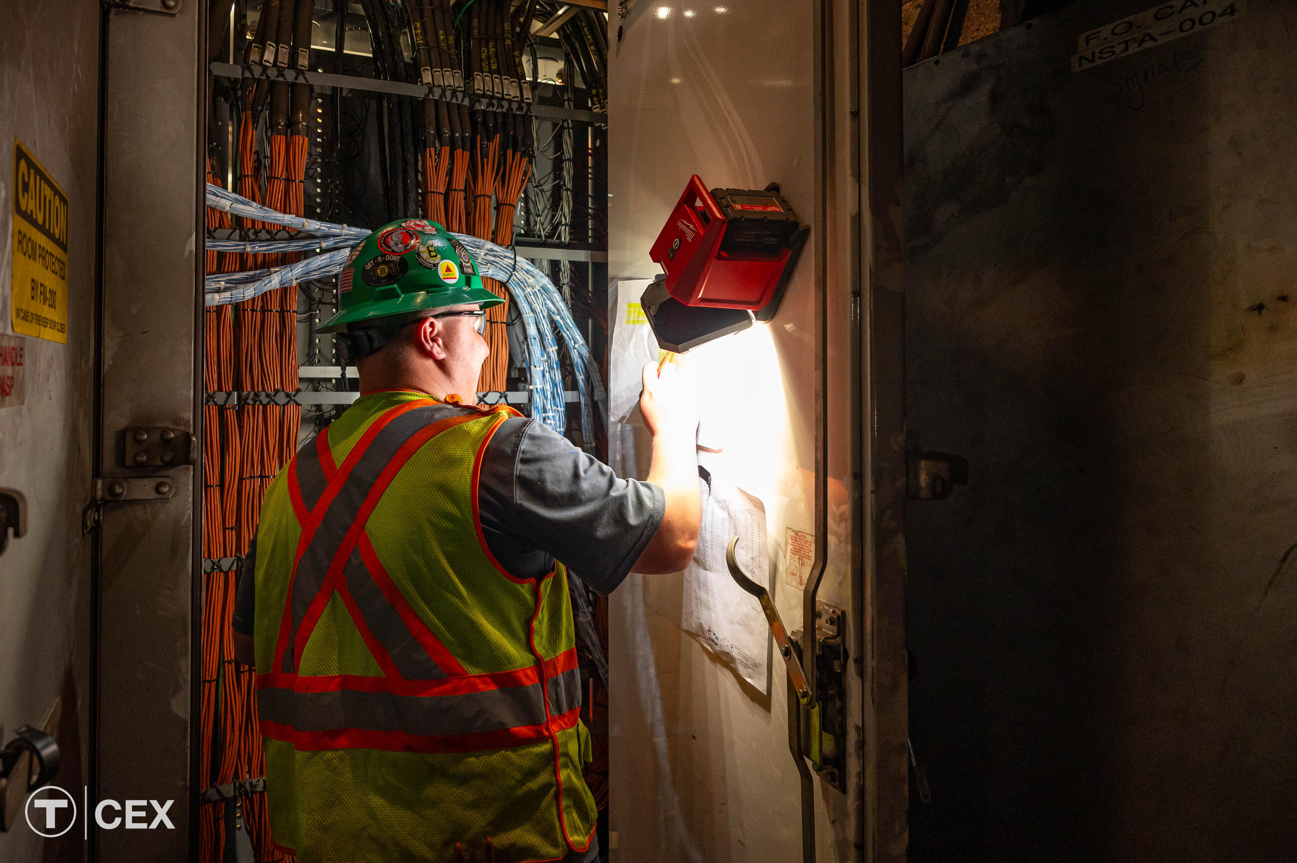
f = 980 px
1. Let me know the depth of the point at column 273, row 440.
2.73 m
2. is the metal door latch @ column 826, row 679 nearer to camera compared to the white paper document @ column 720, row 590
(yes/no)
Yes
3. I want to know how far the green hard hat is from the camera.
1.83 m
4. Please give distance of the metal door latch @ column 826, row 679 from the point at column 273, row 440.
1.90 m
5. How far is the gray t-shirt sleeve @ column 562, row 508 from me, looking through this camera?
1.56 m
